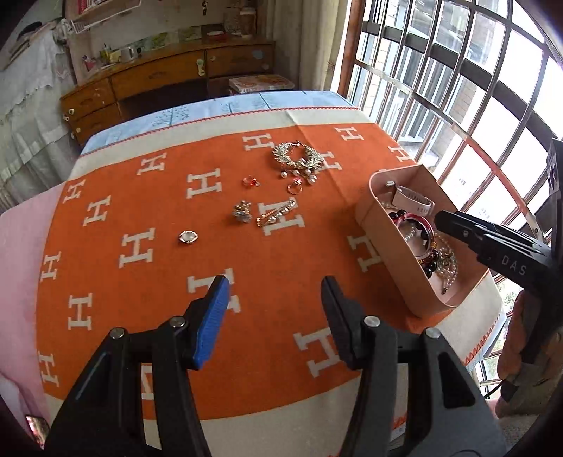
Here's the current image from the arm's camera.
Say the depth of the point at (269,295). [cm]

Maybe 19.4 centimetres.

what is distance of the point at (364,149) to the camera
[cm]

34.2 centimetres or so.

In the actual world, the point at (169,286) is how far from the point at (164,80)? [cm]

Roughly 105.6 centimetres.

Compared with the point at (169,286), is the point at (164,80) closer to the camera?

no

